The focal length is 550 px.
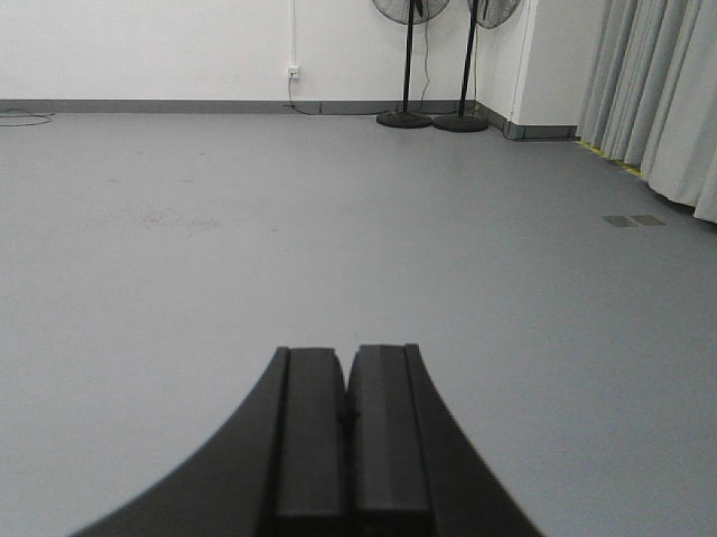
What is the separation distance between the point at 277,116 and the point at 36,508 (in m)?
3.16

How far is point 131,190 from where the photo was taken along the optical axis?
101.44 inches

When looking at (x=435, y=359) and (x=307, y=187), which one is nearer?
(x=435, y=359)

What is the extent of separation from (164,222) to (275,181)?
637mm

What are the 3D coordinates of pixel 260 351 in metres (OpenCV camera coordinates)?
(-0.232, 0.297, 1.531)

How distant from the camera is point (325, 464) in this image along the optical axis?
0.328ft

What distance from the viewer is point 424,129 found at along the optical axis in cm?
368.7

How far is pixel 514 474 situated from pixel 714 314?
3.365 feet

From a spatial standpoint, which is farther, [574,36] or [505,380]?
[574,36]

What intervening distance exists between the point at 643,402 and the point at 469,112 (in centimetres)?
299.4

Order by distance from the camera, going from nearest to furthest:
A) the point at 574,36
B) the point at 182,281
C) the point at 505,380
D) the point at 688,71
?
the point at 505,380 → the point at 182,281 → the point at 688,71 → the point at 574,36

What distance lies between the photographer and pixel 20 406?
132.2cm

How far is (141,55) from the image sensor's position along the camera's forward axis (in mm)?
3739

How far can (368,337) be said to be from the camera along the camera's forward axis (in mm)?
1570

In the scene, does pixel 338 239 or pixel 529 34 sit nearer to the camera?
pixel 338 239

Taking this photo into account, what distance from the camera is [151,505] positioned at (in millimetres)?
84

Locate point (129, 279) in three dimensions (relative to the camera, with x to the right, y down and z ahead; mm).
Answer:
(-718, 116, 1860)

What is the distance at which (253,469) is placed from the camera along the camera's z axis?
0.10 m

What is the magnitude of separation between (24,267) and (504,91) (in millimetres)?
2912

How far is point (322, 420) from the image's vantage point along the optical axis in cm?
11.2

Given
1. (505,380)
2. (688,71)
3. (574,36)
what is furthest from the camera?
(574,36)

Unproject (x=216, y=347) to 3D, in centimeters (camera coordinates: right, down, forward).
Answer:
(-35.4, 28.6, 154.2)

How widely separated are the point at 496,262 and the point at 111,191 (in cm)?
173.6
